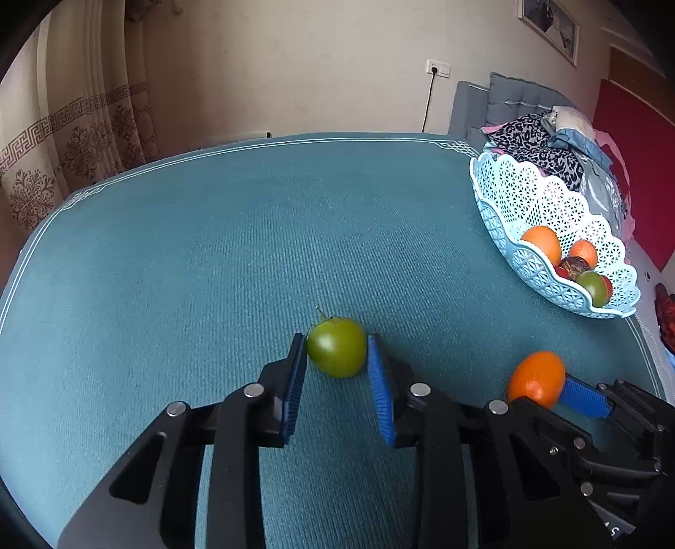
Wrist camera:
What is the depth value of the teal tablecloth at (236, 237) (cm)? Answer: Looks like 19.4 cm.
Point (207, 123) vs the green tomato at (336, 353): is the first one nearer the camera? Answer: No
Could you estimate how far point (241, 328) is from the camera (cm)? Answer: 14.3 cm or so.
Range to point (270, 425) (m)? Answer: 0.069 m or so.
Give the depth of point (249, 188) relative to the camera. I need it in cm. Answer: 24.5 cm from the camera.
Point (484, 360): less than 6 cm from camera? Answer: No
